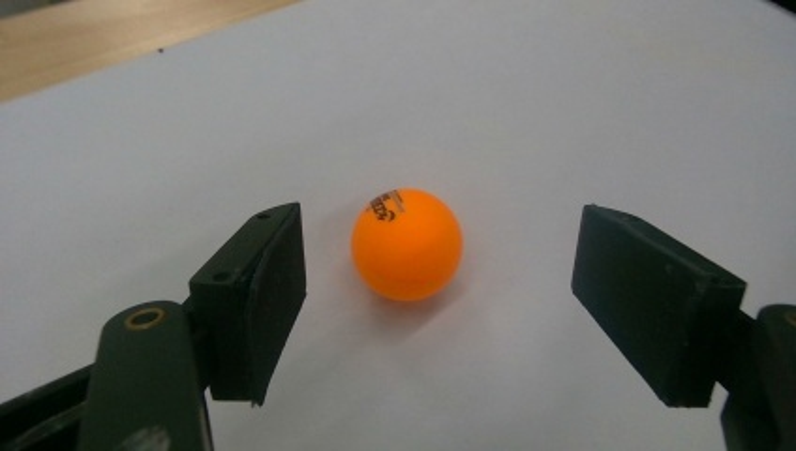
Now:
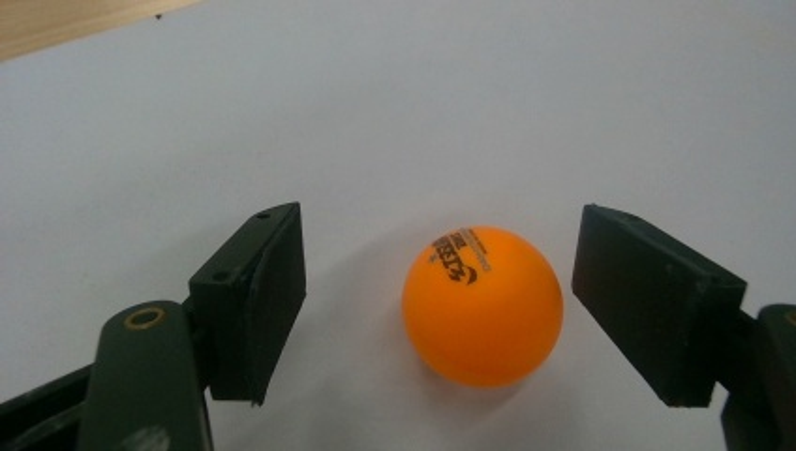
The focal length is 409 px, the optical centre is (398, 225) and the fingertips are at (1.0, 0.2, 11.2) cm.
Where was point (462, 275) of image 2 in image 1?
[385, 215]
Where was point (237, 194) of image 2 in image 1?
[231, 204]
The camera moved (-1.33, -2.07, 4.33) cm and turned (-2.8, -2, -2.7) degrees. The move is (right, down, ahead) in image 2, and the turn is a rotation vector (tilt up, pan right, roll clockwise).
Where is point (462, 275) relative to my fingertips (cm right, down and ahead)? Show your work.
Match in image 1: (385, 215)
Lens distortion: small
Without the rotation = (385, 215) rotated by (2.8, 2, 2.7) degrees = (400, 195)
Disparity in y = 195 - 275 = -80 px
Pixels from centre = 195 - 225 = -30 px
Depth = (focal length · move down - pixels from centre · move ahead) / disparity = (409 · (-2.07) - (-30) · 4.33) / (-80) = (-846.63 - (-129.9)) / (-80) = -716.73 / (-80) = 9.0 cm
Right of the camera = (x - centre x) · depth / focal length = (462 - 398) · 9.0 / 409 = 1.4 cm
Down from the camera = (y - centre y) · depth / focal length = (275 - 225) · 9.0 / 409 = 1.1 cm
Offset = (right, down, depth) - fingertips = (1.4, 1.1, 9.0) - (1.0, 0.2, 11.2) = (0.4, 0.9, -2.2) cm
Between the fingers? yes
